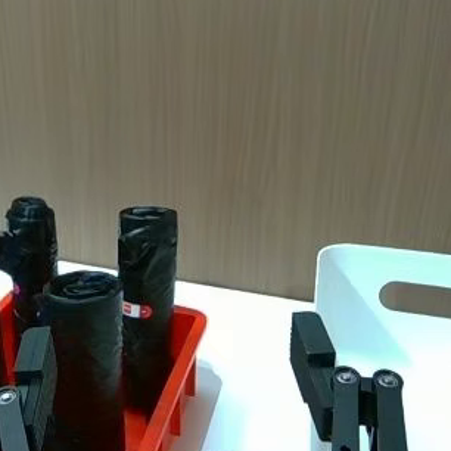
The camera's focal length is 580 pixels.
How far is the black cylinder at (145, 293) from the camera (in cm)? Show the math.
Physical size ≈ 16.2 cm
Endpoints: (141, 408), (149, 207)
Apparent size = √((149 − 141)² + (408 − 207)²) = 201 px
Distance = focal length × physical size / apparent size = 580 × 16.2 / 201 = 46.7 cm
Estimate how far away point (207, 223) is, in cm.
63.4
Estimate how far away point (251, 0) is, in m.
0.551
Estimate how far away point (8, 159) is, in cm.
68.4
